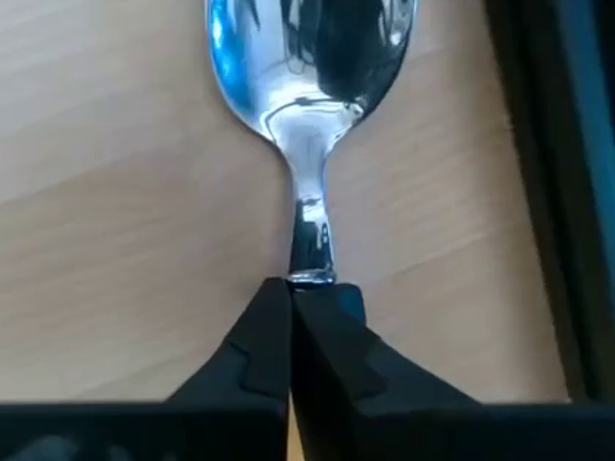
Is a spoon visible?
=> yes
